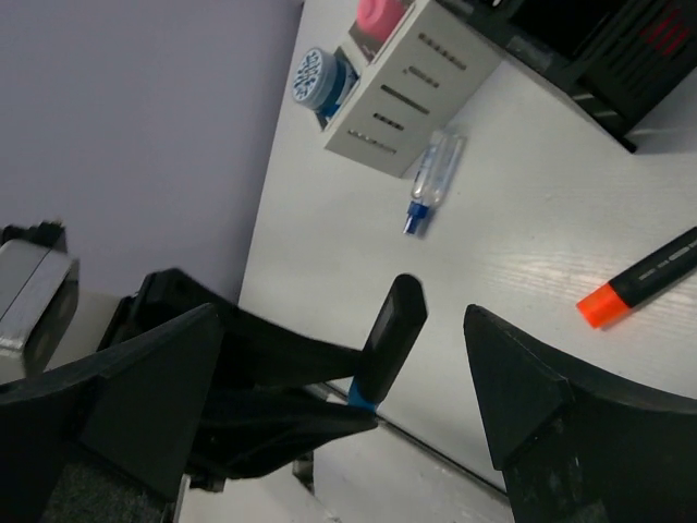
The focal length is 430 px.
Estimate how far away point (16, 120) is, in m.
0.66
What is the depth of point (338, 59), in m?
0.47
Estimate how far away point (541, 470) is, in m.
0.09
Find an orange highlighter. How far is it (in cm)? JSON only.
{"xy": [673, 260], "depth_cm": 31.3}
